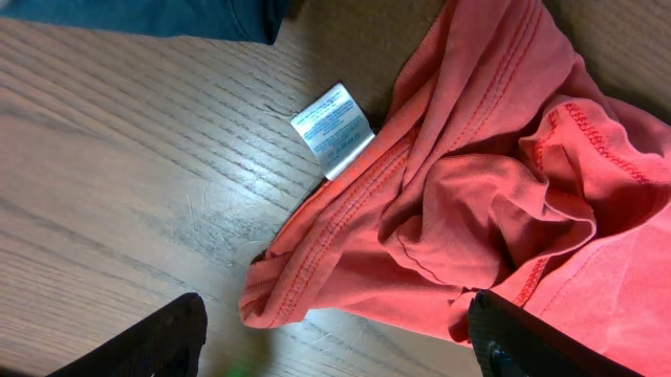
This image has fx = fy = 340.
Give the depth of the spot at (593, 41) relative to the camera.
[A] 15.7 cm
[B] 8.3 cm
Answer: A
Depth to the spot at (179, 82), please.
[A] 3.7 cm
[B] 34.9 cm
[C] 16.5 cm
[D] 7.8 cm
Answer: C
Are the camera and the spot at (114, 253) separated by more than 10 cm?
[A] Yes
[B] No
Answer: A
